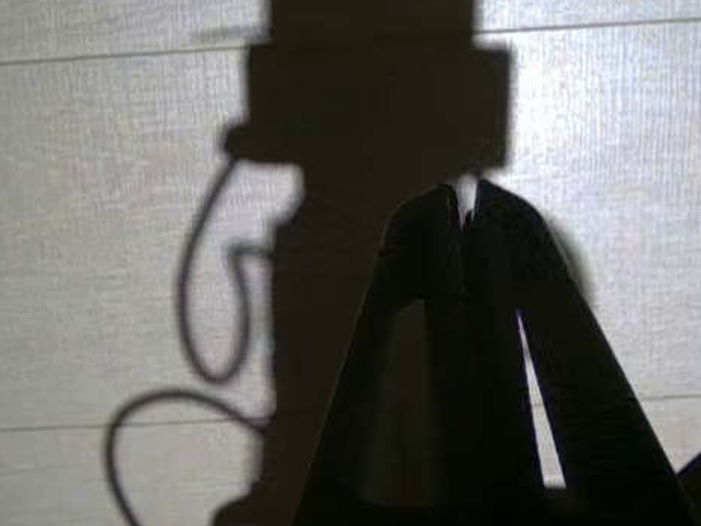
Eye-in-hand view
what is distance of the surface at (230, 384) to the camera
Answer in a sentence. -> The surface at (230, 384) sits about 21.0 in away.
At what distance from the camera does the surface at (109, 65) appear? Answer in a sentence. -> That's 19.5 in.
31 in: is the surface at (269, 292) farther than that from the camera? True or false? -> false
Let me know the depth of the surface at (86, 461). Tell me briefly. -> Somewhere near 21.6 in.
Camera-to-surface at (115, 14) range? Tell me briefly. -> Roughly 19.2 in from the viewpoint.
